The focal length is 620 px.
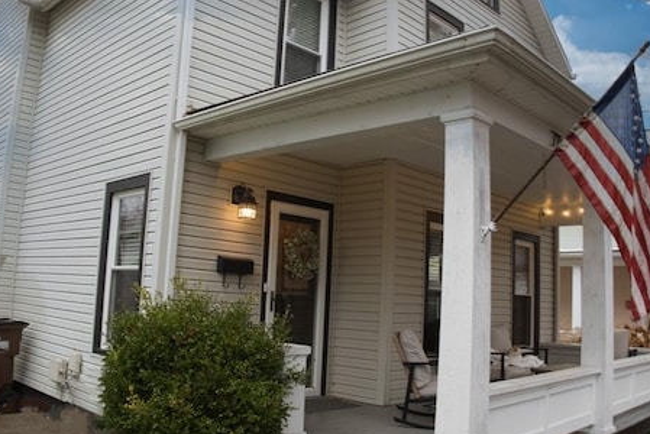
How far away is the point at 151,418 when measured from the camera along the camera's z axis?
464cm

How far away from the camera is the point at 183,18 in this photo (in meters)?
6.48

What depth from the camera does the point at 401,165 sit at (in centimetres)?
749

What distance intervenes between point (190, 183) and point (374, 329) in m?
2.73

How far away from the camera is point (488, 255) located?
428 cm

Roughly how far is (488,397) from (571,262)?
18.8 m

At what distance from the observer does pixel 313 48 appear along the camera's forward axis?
316 inches

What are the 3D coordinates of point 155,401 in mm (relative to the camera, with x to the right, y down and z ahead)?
(-1284, 1395, 4663)

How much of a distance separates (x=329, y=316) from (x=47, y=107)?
525 cm

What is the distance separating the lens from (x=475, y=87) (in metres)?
4.33

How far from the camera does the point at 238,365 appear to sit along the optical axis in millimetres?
4872

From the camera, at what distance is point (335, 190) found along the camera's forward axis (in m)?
7.72

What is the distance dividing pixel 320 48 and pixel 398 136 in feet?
8.84

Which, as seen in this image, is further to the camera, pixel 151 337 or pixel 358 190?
pixel 358 190

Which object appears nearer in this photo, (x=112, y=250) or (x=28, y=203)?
(x=112, y=250)

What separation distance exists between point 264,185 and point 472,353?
346 cm

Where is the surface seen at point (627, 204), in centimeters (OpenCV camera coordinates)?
(239, -10, 510)

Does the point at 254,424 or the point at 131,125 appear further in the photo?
the point at 131,125

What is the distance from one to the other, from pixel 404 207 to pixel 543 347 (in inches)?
161

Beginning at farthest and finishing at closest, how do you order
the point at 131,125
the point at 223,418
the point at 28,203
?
the point at 28,203 → the point at 131,125 → the point at 223,418

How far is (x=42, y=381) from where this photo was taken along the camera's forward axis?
25.0 feet

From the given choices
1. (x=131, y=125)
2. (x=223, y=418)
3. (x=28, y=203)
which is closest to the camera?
(x=223, y=418)

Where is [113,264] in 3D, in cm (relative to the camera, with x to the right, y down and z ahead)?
(-239, 53, 687)
